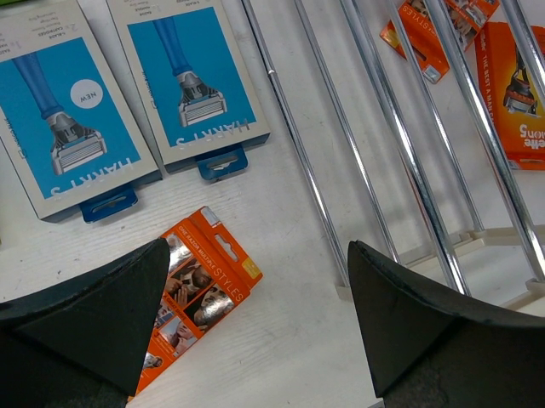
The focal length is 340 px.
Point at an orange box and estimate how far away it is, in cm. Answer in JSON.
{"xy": [507, 89], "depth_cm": 41.8}
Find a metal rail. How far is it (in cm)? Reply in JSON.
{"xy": [307, 25], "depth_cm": 39.7}
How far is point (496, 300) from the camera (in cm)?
40.4
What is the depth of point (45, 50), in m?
0.31
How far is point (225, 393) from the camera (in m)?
0.33
